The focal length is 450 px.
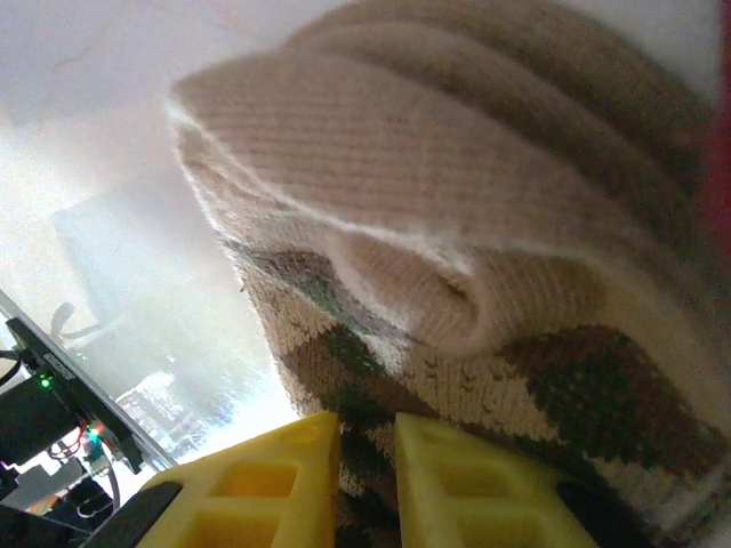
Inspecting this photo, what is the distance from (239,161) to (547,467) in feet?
0.216

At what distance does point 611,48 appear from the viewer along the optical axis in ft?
0.144

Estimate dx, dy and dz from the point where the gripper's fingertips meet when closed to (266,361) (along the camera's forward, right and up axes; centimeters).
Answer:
(3.5, -2.9, 0.9)

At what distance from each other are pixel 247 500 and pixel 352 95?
0.184 ft

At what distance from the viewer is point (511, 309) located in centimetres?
6.0

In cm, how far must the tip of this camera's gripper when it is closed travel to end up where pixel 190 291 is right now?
7.6

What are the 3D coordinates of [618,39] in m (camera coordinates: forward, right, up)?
(0.043, 0.025, 0.023)

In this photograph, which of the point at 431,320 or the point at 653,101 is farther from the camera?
the point at 431,320

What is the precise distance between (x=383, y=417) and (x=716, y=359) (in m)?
0.054

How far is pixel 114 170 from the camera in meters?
0.129

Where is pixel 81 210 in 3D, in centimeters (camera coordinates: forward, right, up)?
(16.4, -10.4, 2.3)

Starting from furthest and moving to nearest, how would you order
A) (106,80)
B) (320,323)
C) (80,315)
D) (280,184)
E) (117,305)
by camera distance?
1. (80,315)
2. (117,305)
3. (106,80)
4. (320,323)
5. (280,184)

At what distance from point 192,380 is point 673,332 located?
174 mm

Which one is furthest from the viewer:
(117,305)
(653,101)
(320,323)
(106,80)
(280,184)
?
(117,305)

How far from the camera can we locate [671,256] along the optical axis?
0.164ft

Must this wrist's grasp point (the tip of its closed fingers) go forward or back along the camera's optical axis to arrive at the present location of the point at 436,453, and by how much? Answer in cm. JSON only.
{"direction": "back", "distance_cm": 2.2}

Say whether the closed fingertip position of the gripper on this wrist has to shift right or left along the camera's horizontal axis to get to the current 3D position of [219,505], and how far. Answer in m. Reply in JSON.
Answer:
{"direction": "left", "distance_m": 0.020}

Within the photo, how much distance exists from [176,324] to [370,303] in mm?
112

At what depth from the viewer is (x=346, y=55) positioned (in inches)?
2.44

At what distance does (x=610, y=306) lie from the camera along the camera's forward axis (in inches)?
2.14

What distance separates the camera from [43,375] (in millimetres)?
397

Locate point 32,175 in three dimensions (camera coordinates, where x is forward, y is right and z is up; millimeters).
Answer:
(181, -135, 40)

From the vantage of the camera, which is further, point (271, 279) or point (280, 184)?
point (271, 279)

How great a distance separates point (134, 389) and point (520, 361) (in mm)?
272

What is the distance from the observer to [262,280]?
0.090 metres

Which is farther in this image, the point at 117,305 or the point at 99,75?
the point at 117,305

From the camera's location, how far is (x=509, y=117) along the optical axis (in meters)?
0.053
